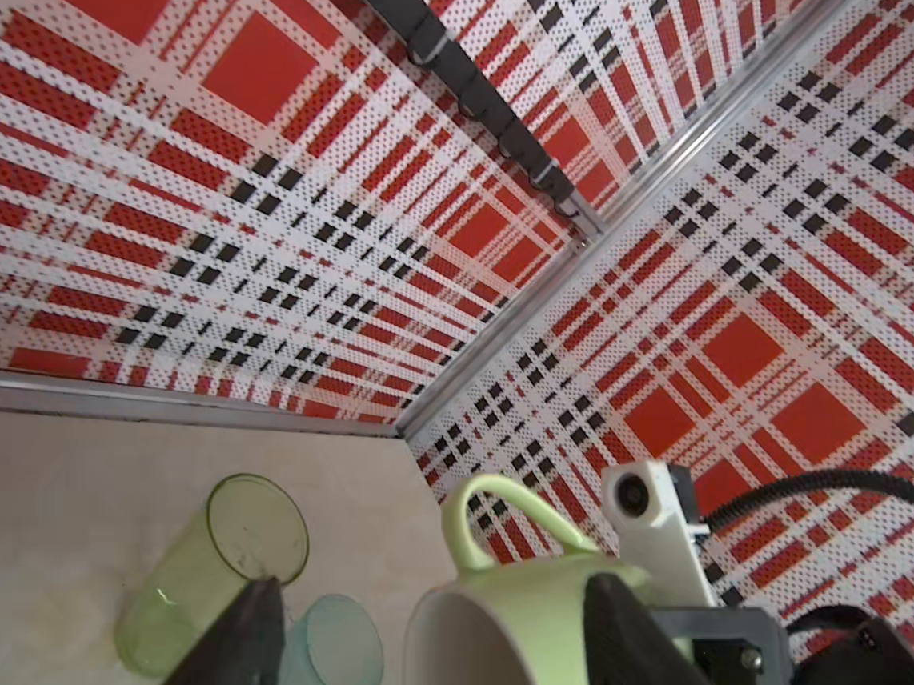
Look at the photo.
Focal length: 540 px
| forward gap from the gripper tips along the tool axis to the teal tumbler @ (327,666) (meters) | 0.18 |
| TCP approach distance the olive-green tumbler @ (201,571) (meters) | 0.18 |
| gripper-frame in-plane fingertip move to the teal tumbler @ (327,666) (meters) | left by 0.08 and down by 0.32 |
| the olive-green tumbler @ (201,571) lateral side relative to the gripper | left |
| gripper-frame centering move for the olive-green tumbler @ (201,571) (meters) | left by 0.15 and down by 0.22 |
